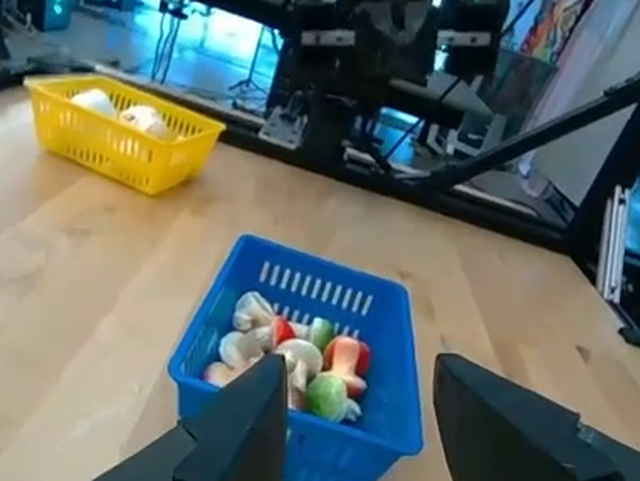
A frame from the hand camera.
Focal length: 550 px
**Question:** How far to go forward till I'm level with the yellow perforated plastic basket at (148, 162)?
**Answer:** About 393 mm along the axis.

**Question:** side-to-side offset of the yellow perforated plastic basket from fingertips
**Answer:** About 156 mm left, I think.

